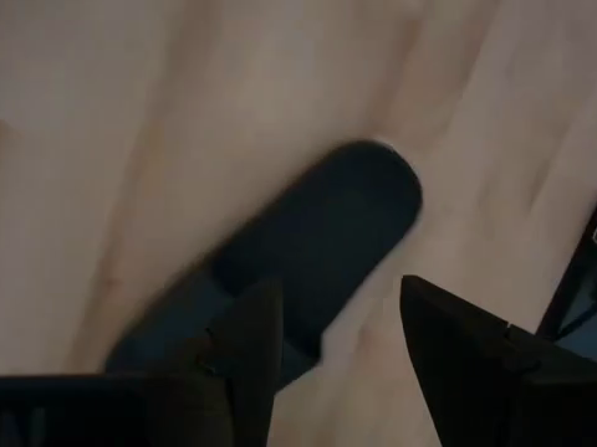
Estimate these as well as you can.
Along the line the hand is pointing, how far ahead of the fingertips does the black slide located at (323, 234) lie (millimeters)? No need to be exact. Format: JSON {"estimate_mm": 137}
